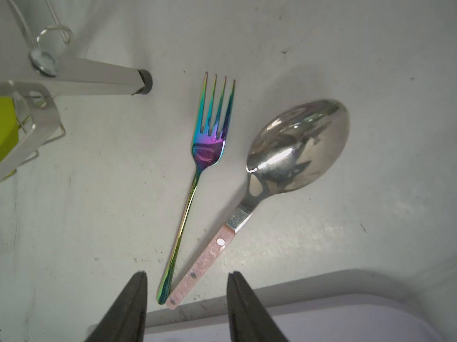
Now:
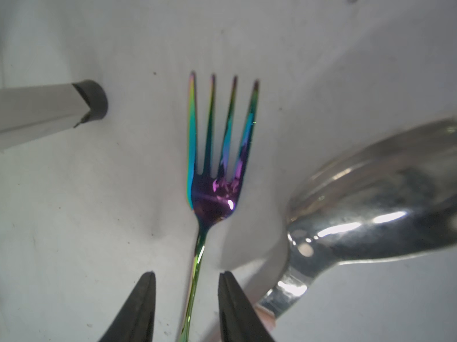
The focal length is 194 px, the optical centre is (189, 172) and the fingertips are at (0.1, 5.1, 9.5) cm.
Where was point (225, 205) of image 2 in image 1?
[213, 155]
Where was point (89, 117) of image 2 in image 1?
[141, 91]
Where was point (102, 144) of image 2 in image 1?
[143, 110]
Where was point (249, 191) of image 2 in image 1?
[228, 147]
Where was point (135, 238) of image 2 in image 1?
[151, 179]
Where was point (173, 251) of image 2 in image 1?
[176, 190]
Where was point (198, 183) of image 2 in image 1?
[199, 139]
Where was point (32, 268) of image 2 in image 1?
[60, 206]
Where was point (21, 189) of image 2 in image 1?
[72, 138]
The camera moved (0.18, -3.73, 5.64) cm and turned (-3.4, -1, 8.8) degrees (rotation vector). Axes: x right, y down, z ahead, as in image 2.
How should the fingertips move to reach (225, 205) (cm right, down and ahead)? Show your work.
Same point in image 1: (213, 155)
Lens distortion: small
Without the rotation = (213, 155) rotated by (3.4, 1, -8.8) degrees = (213, 140)
Shift in y = 140 - 205 = -65 px
Pixels from centre = 140 - 172 = -32 px
Depth = (focal length * move down - pixels from centre * move ahead) / shift = (194 * (-3.73) - (-32) * 5.64) / (-65) = (-723.62 - (-180.48)) / (-65) = -543.14 / (-65) = 8.4 cm
Right of the camera = (x - centre x) * depth / focal length = (225 - 189) * 8.4 / 194 = 1.6 cm
Down from the camera = (y - centre y) * depth / focal length = (205 - 172) * 8.4 / 194 = 1.4 cm
From the fingertips = (right, down, depth) - fingertips = (1.6, 1.4, 8.4) - (0.1, 5.1, 9.5) = (1.5, -3.7, -1.1) cm
Between the fingers? no
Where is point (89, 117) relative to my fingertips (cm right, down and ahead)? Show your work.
Same point in image 1: (141, 91)
Lens distortion: small
Without the rotation = (141, 91) rotated by (3.4, 1, -8.8) degrees = (130, 86)
Shift in x = 130 - 89 = 41 px
Pixels from centre = 130 - 189 = -59 px
Depth = (focal length * move right - pixels from centre * move ahead) / shift = (194 * 0.18 - (-59) * 5.64) / 41 = (34.92 - (-332.76)) / 41 = 367.68 / 41 = 9.0 cm
Right of the camera = (x - centre x) * depth / focal length = (89 - 189) * 9.0 / 194 = -4.6 cm
Down from the camera = (y - centre y) * depth / focal length = (117 - 172) * 9.0 / 194 = -2.6 cm
From the fingertips = (right, down, depth) - fingertips = (-4.6, -2.6, 9.0) - (0.1, 5.1, 9.5) = (-4.7, -7.7, -0.5) cm
Between the fingers? no
